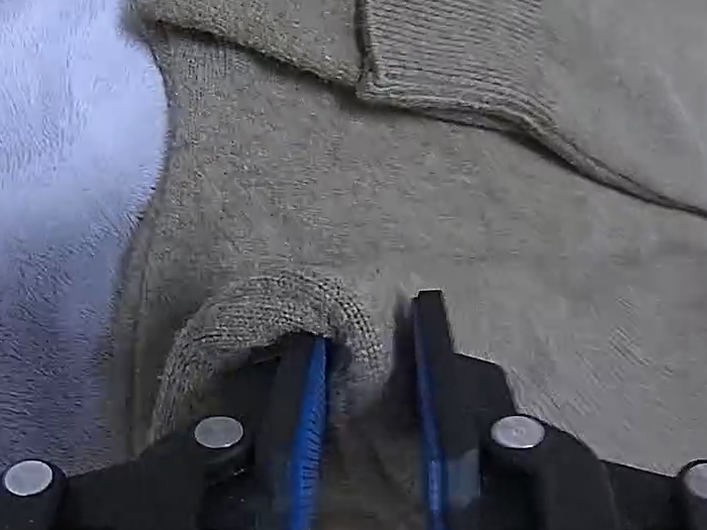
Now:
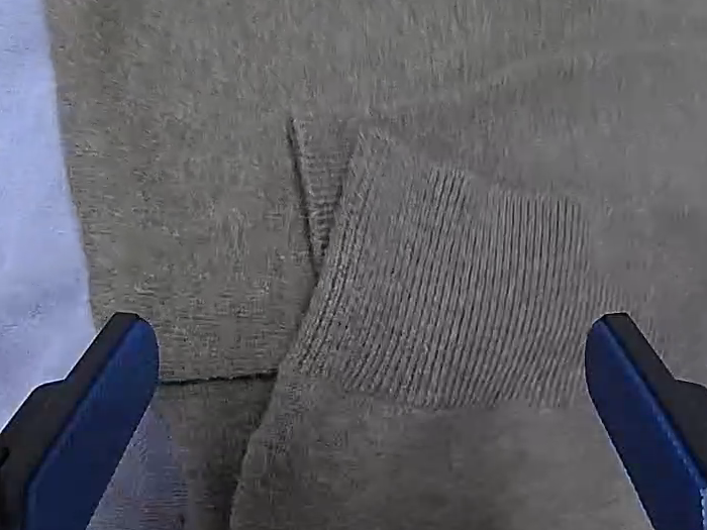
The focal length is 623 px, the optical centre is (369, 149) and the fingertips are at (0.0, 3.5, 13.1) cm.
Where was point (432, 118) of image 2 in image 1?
out of view
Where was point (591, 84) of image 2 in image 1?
out of view
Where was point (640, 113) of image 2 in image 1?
[638, 1]
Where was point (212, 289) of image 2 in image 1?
out of view
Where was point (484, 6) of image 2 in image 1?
out of view
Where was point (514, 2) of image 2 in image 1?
out of view
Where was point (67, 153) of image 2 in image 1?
out of view
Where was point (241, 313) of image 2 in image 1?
out of view
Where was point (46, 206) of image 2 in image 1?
out of view
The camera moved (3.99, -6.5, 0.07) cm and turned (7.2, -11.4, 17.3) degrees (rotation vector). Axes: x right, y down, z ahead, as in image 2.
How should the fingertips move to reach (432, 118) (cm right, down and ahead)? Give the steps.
Match in image 1: out of view, so can't triangulate
Depth: about 21.8 cm
Right of the camera = (x - centre x) * depth / focal length = (432 - 369) * 21.8 / 623 = 2.2 cm
Down from the camera = (y - centre y) * depth / focal length = (118 - 149) * 21.8 / 623 = -1.1 cm
Offset = (right, down, depth) - fingertips = (2.2, -1.1, 21.8) - (0.0, 3.5, 13.1) = (2.2, -4.6, 8.7) cm
Between the fingers? no
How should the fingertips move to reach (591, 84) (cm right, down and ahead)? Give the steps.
Match in image 1: out of view, so can't triangulate
Depth: about 24.3 cm
Right of the camera: about 9.1 cm
Down from the camera: about -2.7 cm
Offset = (right, down, depth) - fingertips = (9.1, -2.7, 24.3) - (0.0, 3.5, 13.1) = (9.1, -6.2, 11.2) cm
Between the fingers? no
